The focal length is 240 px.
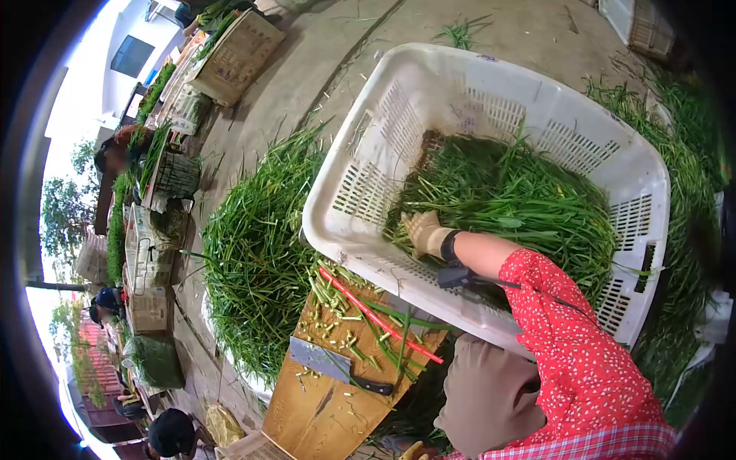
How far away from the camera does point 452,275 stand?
1.311 ft

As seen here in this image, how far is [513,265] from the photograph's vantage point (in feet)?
0.90

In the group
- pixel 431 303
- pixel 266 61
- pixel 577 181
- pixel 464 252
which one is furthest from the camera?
pixel 266 61

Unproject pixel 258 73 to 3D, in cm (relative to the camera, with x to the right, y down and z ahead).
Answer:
(-78.8, -111.0, 126.7)

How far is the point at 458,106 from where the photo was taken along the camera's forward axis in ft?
1.73

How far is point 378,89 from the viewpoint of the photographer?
0.41 metres

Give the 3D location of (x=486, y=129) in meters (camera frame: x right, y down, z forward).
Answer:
(0.328, -0.286, 0.557)

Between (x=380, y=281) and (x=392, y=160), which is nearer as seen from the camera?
(x=380, y=281)

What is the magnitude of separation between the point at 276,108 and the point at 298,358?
1159 millimetres

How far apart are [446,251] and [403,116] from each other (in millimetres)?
362

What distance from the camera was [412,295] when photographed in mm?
330

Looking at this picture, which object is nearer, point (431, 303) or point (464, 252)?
point (431, 303)

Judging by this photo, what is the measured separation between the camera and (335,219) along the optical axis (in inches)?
18.73

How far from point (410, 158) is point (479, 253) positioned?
0.42 m

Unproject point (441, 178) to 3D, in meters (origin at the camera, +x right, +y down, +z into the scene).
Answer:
(0.210, -0.149, 0.646)

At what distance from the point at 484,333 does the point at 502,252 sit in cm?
13.4

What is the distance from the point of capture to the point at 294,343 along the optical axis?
52.7cm

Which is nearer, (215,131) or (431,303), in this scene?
(431,303)

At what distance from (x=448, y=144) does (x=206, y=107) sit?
1917mm

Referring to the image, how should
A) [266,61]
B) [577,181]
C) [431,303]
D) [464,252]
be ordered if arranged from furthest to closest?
[266,61]
[577,181]
[464,252]
[431,303]

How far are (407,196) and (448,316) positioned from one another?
46.0cm

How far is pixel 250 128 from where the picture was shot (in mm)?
1144

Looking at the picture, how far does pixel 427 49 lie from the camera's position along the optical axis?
36.5 cm
